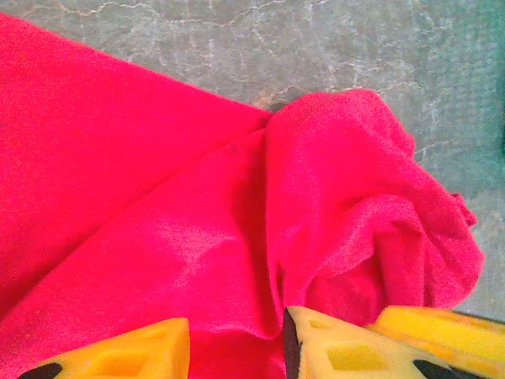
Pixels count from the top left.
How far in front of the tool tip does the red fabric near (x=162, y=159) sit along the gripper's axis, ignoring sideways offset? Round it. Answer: 3 inches
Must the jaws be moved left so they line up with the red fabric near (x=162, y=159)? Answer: yes
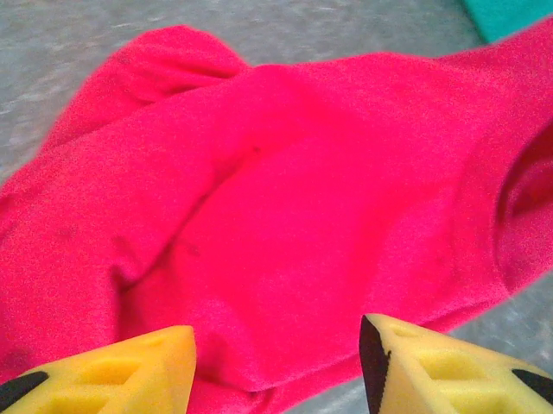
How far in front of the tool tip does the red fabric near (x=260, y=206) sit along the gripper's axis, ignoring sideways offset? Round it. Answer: 5 inches
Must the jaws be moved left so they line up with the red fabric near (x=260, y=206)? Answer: yes
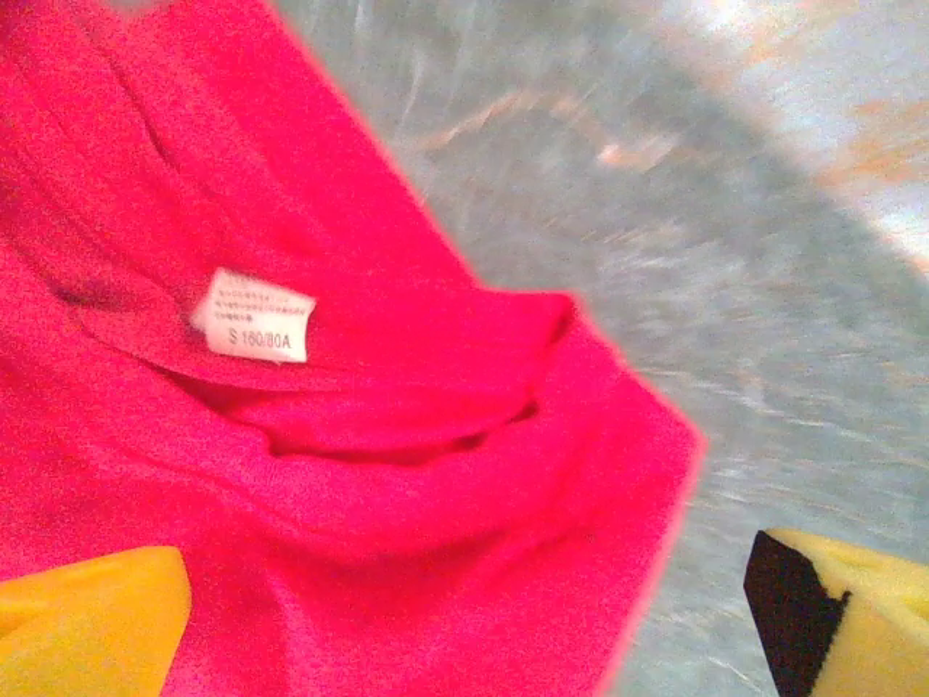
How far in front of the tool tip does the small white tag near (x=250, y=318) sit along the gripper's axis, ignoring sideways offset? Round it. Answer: 2 inches
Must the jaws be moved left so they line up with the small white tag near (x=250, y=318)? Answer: yes
